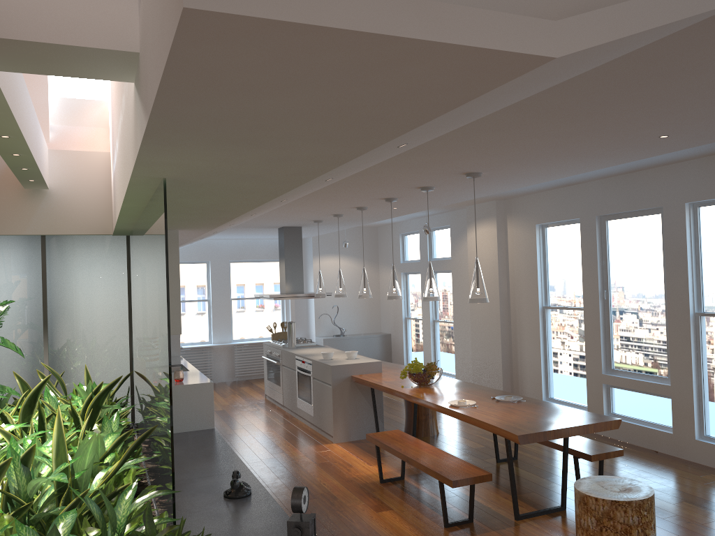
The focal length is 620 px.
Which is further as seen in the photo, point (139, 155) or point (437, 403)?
point (437, 403)

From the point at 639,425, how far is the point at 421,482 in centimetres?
242

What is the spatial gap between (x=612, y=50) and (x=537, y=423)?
3.02 meters

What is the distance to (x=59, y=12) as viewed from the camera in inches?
82.4

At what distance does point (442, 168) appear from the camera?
447cm

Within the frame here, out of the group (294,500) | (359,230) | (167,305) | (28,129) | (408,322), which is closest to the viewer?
(294,500)

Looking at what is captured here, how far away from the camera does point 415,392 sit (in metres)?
5.59

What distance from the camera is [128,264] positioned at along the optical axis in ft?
20.6

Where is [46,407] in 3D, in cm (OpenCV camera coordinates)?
(-242, 108, 482)

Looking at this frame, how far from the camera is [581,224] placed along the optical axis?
6.77 m

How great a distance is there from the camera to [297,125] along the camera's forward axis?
2.06 m

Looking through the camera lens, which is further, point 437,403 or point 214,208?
point 437,403

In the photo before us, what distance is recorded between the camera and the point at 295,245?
8.81 meters

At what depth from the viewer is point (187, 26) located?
1240mm

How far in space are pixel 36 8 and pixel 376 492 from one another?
4.21m

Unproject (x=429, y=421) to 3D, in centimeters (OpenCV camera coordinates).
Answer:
(78, 168, 677)

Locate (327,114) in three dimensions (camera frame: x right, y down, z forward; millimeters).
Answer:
(-95, -480, 1941)

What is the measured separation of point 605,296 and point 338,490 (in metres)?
3.50

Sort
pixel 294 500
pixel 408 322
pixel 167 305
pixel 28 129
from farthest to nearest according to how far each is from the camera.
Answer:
pixel 408 322 → pixel 28 129 → pixel 167 305 → pixel 294 500

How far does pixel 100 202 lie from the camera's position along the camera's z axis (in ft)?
20.0

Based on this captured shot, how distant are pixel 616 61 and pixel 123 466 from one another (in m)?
3.00

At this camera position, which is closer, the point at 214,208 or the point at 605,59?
the point at 605,59

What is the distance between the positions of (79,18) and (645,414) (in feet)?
19.7
